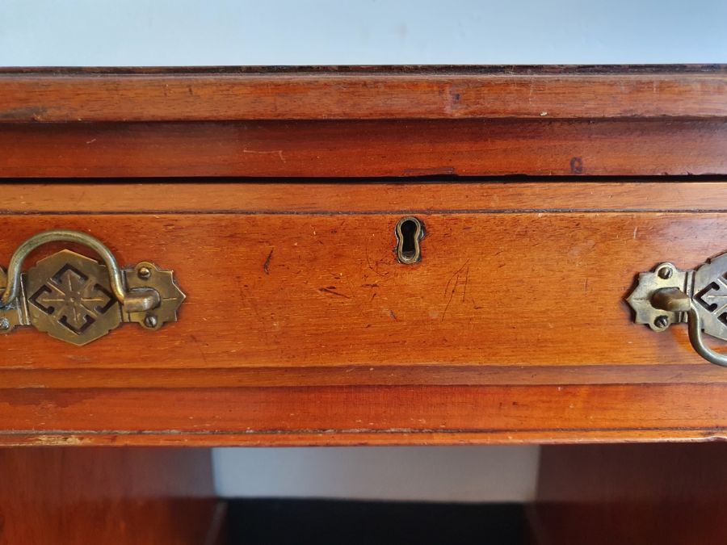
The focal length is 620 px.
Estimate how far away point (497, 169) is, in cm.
27.5
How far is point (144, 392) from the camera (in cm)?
30.4
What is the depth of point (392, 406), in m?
0.305
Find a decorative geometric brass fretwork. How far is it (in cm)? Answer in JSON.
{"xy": [71, 298], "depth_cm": 27.2}
